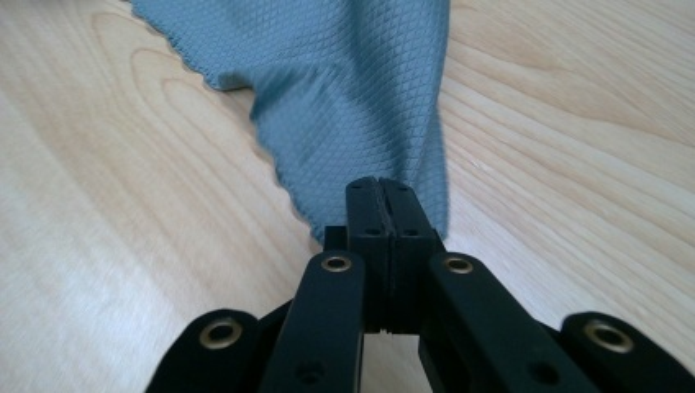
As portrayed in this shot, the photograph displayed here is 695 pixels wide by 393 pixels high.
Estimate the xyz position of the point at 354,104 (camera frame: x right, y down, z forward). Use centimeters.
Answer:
(0.3, -3.2, 12.3)

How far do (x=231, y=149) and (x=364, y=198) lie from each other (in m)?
0.062

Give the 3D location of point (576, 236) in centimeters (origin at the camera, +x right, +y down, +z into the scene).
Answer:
(7.9, 1.3, 12.2)

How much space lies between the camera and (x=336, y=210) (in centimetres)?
10.3

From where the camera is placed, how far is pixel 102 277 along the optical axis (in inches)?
4.21

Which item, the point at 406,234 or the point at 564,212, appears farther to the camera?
the point at 564,212

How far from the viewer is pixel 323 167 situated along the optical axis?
0.362 feet

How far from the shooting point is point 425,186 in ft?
0.359

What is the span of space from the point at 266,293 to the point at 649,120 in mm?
166

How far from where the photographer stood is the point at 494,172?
131 mm

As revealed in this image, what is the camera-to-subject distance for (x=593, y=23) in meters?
0.170

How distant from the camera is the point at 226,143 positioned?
13.0cm

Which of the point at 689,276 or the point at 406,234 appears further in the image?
the point at 689,276

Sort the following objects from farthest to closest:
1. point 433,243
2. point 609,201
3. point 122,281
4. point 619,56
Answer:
point 619,56, point 609,201, point 122,281, point 433,243

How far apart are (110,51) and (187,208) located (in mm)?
81

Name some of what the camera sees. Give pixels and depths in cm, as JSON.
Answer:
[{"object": "cloth", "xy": [345, 90], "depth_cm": 12.7}]

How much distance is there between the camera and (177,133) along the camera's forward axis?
13.0 centimetres

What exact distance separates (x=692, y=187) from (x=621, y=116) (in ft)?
0.118
